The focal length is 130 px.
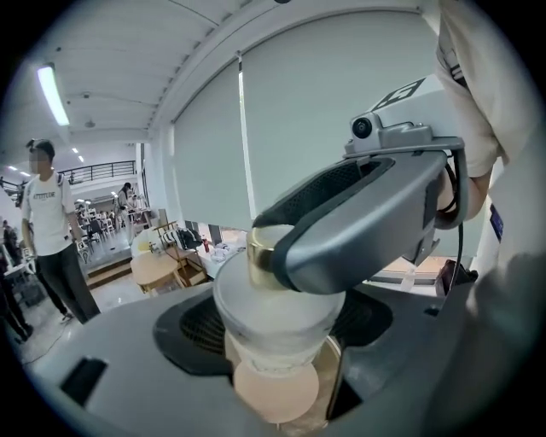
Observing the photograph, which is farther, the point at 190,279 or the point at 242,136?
the point at 190,279

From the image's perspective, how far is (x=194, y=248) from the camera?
133.8 cm

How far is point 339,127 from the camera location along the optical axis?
64.1 cm

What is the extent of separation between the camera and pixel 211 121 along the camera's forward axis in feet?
3.820

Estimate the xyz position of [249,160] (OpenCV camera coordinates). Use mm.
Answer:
(-212, -484, 1025)

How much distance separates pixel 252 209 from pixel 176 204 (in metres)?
1.789

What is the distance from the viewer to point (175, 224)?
1919 mm

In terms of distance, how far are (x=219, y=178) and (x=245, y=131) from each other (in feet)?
1.809

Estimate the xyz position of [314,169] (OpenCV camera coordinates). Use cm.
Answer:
(25.8, -31.1, 78.8)

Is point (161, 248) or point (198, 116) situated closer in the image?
point (198, 116)

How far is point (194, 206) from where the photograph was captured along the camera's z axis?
5.586 feet

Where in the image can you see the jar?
(277, 320)

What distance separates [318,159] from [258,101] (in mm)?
730

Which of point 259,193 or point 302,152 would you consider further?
point 259,193

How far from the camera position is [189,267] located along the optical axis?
1.760 m

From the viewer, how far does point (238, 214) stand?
1.229 m

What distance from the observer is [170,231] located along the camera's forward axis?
124.3 centimetres

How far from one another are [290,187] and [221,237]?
132.9cm
